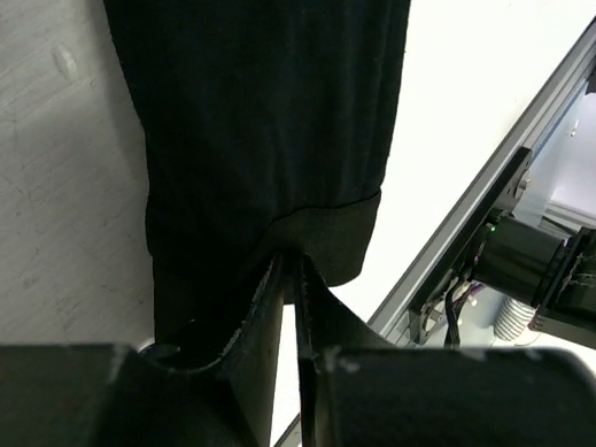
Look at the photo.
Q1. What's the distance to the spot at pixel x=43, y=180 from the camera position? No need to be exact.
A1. 0.09 metres or so.

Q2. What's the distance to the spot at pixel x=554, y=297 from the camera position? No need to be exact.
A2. 0.33 metres or so.

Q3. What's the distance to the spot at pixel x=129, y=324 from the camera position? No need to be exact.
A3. 0.13 metres or so.

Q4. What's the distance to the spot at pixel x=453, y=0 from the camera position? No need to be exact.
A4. 0.19 metres or so.

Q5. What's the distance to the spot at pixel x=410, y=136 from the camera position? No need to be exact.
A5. 0.22 metres or so.

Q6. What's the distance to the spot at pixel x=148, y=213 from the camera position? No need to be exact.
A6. 0.12 metres or so.

